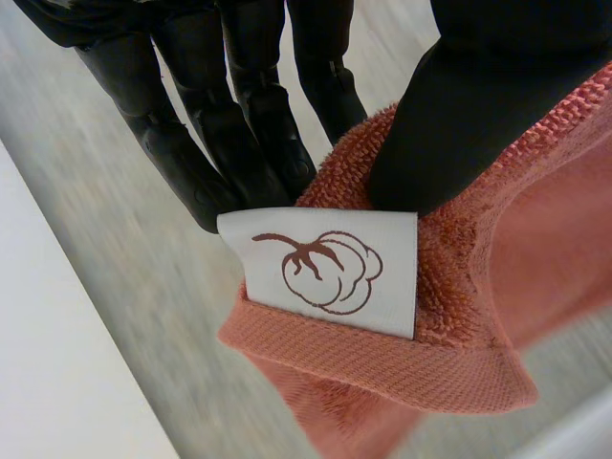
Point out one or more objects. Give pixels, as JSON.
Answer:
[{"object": "white label", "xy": [325, 269]}]

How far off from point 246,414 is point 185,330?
4.36 inches

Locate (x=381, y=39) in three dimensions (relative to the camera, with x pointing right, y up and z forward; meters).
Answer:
(0.077, 0.201, 0.388)

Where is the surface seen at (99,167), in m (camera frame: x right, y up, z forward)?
(-0.231, 0.072, 0.416)

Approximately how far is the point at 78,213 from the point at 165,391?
0.731 ft

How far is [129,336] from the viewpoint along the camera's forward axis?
1.369ft

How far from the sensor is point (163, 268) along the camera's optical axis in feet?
1.330

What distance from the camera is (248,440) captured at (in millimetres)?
400

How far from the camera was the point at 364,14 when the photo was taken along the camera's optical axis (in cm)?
38.6

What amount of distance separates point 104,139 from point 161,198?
96 millimetres

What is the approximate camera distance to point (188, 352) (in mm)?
405

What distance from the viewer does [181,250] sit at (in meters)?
0.401

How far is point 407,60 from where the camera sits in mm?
387

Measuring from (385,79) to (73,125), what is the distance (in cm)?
35.0

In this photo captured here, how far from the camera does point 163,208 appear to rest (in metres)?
0.403
